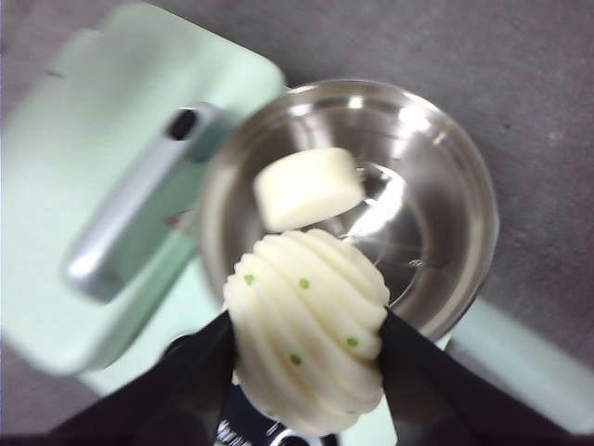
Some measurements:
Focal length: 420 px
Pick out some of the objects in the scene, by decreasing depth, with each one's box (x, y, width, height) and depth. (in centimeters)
metal bowl: [198, 80, 300, 260], 23.6 cm
white block: [253, 148, 111, 83], 23.6 cm

